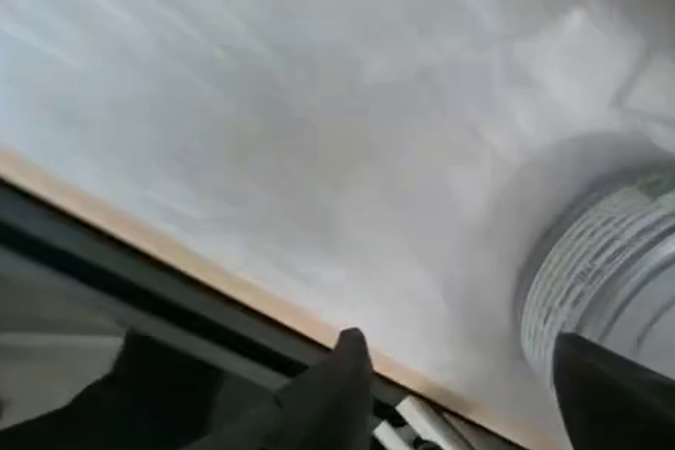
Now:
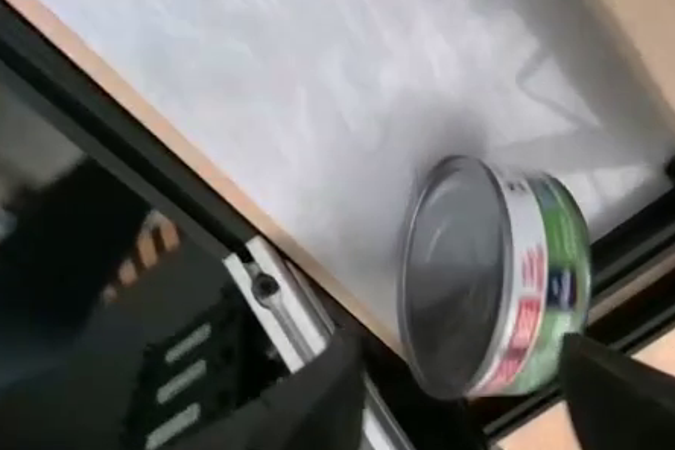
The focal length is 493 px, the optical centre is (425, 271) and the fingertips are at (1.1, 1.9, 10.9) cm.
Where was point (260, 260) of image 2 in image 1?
[416, 424]
